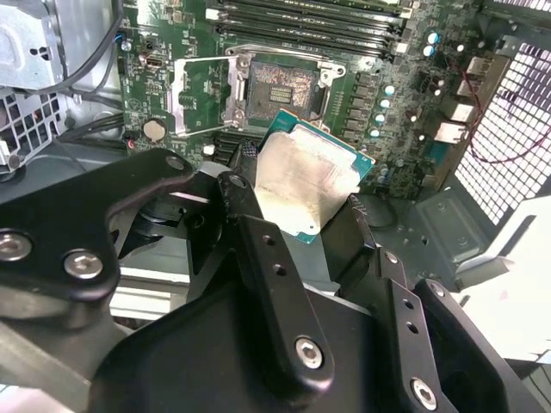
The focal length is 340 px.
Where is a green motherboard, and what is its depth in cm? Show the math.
Location: (364, 69)
Edges: (123, 99), (442, 99)
Apparent span = 442 - 123 = 319 px
Physical span ≈ 28.7 cm
Depth = focal length · physical span / apparent span = 340 · 28.7 / 319 = 30.6 cm
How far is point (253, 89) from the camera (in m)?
0.298
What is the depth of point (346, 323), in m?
0.083
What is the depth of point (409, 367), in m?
0.070
